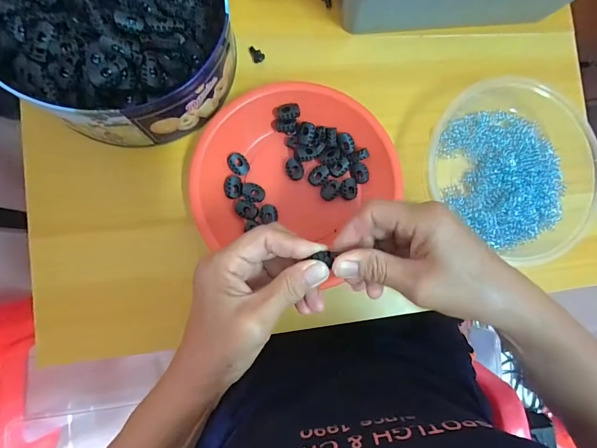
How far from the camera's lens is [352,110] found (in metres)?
0.34

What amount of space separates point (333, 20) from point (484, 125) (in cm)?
20.0

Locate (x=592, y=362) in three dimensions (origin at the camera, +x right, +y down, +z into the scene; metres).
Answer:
(0.210, 0.099, 0.223)

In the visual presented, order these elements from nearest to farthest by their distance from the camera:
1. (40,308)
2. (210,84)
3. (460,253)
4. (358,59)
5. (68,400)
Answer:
(460,253) < (210,84) < (40,308) < (358,59) < (68,400)

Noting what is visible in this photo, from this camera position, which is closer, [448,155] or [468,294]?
[468,294]

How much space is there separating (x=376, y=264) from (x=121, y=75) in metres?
0.25

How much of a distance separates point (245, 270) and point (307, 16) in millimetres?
290

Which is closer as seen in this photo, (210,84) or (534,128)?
(210,84)

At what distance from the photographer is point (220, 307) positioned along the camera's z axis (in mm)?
228

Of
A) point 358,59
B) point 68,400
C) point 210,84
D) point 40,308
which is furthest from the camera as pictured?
point 68,400

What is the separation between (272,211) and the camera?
0.34 m

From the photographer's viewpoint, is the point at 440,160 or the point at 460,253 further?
the point at 440,160

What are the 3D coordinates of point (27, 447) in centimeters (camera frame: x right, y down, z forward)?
(-53.2, 44.3, 73.3)

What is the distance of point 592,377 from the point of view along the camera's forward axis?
230 millimetres

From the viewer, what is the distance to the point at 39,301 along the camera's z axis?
338mm

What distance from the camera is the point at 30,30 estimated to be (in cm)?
29.5

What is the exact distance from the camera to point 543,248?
12.66 inches

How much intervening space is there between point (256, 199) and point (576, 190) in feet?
1.11

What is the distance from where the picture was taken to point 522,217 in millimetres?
339

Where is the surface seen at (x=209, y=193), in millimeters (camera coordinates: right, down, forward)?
(-81, -28, 326)

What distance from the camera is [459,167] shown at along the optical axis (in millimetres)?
355

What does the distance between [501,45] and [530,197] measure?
164 mm
